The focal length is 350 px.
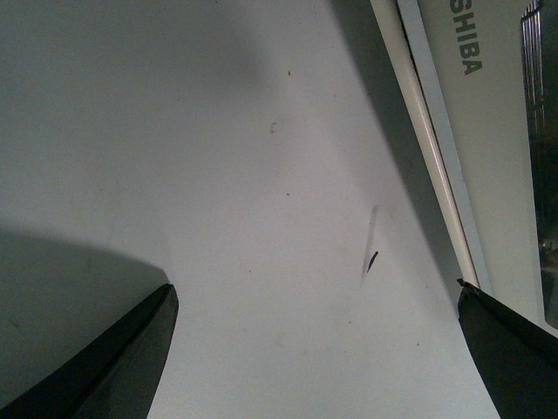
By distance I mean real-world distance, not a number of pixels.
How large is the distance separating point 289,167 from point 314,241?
0.034m

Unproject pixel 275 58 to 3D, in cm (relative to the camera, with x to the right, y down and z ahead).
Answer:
(-0.1, -5.5, 12.2)

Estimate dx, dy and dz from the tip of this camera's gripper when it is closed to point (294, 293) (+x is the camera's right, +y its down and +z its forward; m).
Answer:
(-0.003, 0.010, 0.038)

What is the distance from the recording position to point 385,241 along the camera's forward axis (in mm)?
194

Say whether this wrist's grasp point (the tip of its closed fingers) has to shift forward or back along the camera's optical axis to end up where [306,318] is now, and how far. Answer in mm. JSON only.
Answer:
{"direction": "forward", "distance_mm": 45}

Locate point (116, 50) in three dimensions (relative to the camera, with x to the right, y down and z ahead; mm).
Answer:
(-40, -40, 84)

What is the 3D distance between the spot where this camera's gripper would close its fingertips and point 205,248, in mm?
34

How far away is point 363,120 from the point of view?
0.167m

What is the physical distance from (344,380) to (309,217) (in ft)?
0.301

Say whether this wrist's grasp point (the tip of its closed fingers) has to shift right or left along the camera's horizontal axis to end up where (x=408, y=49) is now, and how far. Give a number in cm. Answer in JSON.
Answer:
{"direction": "right", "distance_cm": 3.5}

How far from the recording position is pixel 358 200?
169 millimetres

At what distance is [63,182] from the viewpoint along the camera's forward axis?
0.260 ft

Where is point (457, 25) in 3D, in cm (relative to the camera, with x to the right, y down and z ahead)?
(5.5, -5.8, 10.6)

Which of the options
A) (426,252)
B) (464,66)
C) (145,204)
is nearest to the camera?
(145,204)

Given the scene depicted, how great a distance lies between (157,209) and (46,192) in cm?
2.6

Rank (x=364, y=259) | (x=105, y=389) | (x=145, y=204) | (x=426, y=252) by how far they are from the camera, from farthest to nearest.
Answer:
(x=426, y=252), (x=364, y=259), (x=145, y=204), (x=105, y=389)

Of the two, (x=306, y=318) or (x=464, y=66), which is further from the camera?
(x=306, y=318)

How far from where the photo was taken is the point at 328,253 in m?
0.154

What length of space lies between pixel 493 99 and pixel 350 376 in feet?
0.468

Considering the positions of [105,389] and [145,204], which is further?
[145,204]

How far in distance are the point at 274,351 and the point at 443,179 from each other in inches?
4.01

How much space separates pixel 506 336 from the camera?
80 millimetres

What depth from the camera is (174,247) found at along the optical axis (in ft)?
0.327

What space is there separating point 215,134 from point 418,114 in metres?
0.078

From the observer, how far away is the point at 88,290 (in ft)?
0.279

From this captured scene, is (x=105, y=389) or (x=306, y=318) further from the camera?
(x=306, y=318)

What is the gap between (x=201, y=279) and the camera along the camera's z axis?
0.107 m
